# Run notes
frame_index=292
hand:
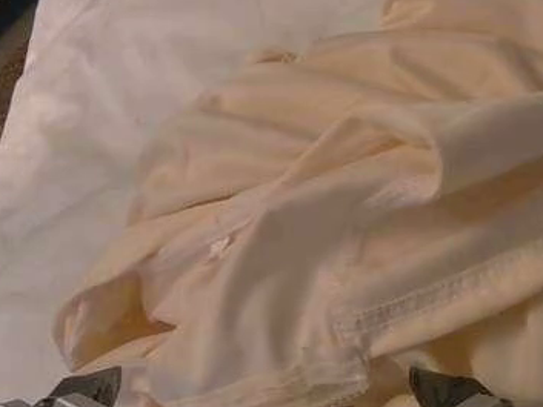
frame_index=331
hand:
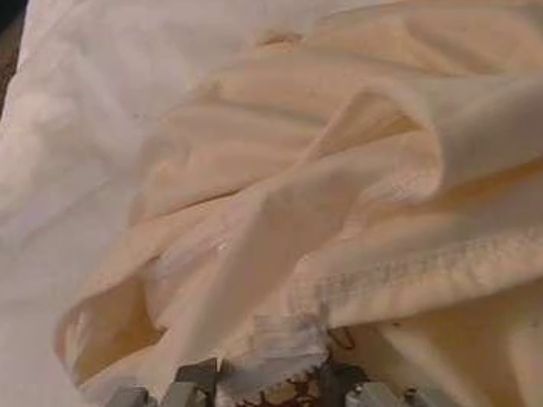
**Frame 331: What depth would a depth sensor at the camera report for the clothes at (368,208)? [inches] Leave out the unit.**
8.0

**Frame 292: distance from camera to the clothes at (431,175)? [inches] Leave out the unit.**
7.9

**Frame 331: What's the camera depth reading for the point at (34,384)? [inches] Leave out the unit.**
16.5

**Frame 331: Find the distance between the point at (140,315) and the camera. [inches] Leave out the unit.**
12.4

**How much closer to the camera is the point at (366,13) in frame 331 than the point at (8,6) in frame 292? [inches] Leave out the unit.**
125.7

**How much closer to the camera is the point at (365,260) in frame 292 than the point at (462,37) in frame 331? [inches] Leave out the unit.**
2.0

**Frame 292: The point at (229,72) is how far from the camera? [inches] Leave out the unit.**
19.3

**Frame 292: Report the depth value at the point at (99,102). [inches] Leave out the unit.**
23.8

